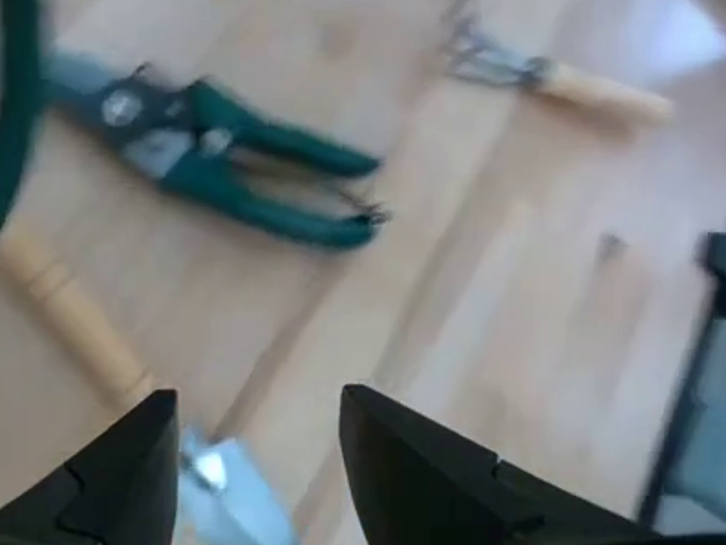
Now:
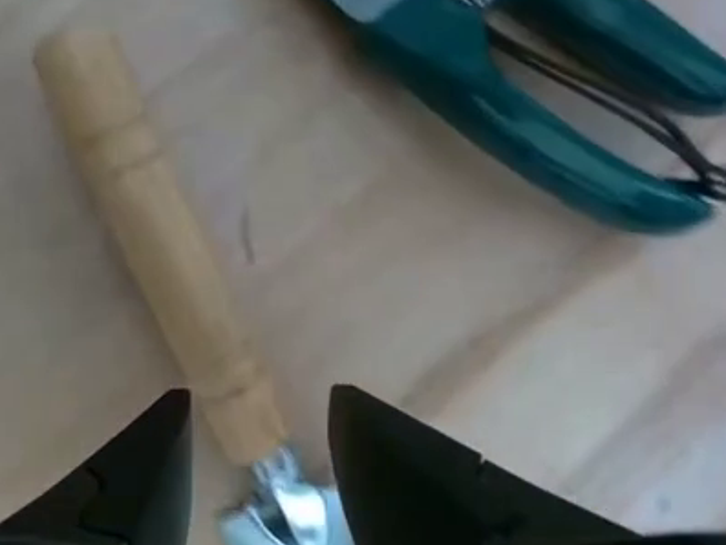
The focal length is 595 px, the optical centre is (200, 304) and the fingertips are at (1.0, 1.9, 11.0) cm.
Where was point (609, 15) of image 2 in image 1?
[288, 142]
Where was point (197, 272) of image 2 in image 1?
[106, 338]
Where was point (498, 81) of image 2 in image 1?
[243, 191]
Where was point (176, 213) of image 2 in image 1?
[87, 307]
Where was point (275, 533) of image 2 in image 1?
[192, 482]
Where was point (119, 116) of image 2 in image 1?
[44, 263]
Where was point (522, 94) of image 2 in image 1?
[255, 196]
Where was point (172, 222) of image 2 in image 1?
[86, 313]
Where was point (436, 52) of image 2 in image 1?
[204, 185]
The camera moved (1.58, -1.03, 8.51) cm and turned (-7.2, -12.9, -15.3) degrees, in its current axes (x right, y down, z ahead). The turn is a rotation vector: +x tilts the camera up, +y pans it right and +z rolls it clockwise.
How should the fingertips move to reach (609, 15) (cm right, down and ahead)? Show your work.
In image 1: (288, 142)
Lens distortion: small
With the camera's turn undone = (288, 142) rotated by (7.2, 12.9, 15.3) degrees = (494, 96)
Disparity in x = 494 − 609 = -115 px
Pixels from centre = 494 − 200 = 294 px
Depth = (focal length × move right − pixels from centre × move ahead) ÷ disparity = (595 × 1.58 − 294 × 8.51) ÷ (-115) = (940.1 − 2501.94) ÷ (-115) = -1561.84 ÷ (-115) = 13.6 cm
Right of the camera ≈ 9.5 cm
Down from the camera ≈ -6.7 cm
From the fingertips = (right, down, depth) − fingertips = (9.5, -6.7, 13.6) − (1.0, 1.9, 11.0) = (8.5, -8.6, 2.6) cm
Between the fingers? no
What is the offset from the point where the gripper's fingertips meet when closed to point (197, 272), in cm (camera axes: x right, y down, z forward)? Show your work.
In image 1: (106, 338)
Lens distortion: small
With the camera's turn undone = (106, 338) rotated by (7.2, 12.9, 15.3) degrees = (244, 256)
Disparity in x = 244 − 197 = 47 px
Pixels from centre = 244 − 200 = 44 px
Depth = (focal length × move right − pixels from centre × move ahead) ÷ disparity = (595 × 1.58 − 44 × 8.51) ÷ 47 = (940.1 − 374.44) ÷ 47 = 565.66 ÷ 47 = 12.0 cm
Right of the camera = (x − centre x) × depth ÷ focal length = (197 − 200) × 12.0 ÷ 595 = -0.1 cm
Down from the camera = (y − centre y) × depth ÷ focal length = (272 − 304) × 12.0 ÷ 595 = -0.6 cm
From the fingertips = (right, down, depth) − fingertips = (-0.1, -0.6, 12.0) − (1.0, 1.9, 11.0) = (-1.1, -2.5, 1.0) cm
Between the fingers? no
